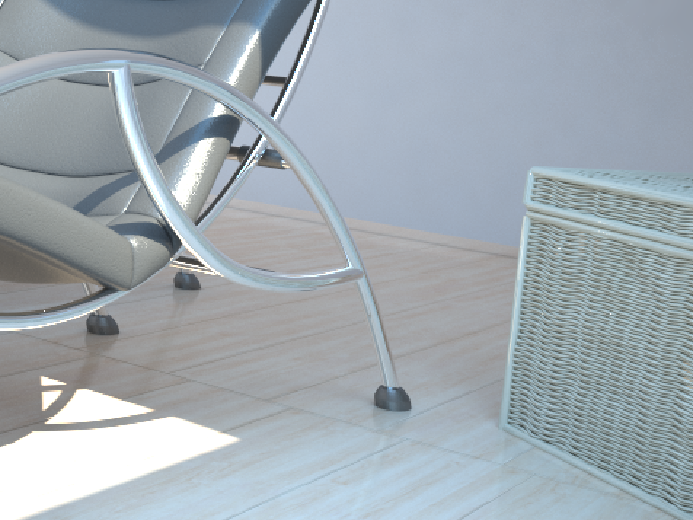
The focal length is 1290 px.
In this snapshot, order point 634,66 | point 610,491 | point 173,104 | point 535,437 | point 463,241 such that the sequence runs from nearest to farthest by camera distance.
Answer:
point 173,104 < point 610,491 < point 535,437 < point 634,66 < point 463,241

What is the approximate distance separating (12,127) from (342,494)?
0.84 metres

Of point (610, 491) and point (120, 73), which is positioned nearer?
point (120, 73)

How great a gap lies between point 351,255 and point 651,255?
52 cm

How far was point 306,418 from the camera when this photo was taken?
8.07 feet

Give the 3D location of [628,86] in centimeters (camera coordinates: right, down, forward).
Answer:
(97, -60, 448)

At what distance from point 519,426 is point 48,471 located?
0.92 metres

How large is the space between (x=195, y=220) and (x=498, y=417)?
0.91m

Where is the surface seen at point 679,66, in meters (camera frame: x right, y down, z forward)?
(1.12, -0.65, 4.39)

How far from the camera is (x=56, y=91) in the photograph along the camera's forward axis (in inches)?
88.1

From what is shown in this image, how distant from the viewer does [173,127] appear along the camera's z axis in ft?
6.63

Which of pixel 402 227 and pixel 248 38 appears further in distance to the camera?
pixel 402 227

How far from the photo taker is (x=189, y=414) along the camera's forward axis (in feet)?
7.90

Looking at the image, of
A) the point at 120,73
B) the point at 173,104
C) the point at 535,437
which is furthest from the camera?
the point at 535,437

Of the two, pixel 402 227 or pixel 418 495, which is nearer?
pixel 418 495

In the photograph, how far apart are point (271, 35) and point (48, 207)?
57cm

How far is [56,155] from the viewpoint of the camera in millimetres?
2147

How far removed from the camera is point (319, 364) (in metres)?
2.88

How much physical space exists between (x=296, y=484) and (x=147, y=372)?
0.68 metres

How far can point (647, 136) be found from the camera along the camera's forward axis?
4.47 m

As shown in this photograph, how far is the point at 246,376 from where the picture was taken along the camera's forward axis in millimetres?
2715

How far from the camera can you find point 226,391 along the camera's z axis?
2.59 meters

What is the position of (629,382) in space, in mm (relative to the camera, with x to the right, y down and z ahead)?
(478, 206, 2233)
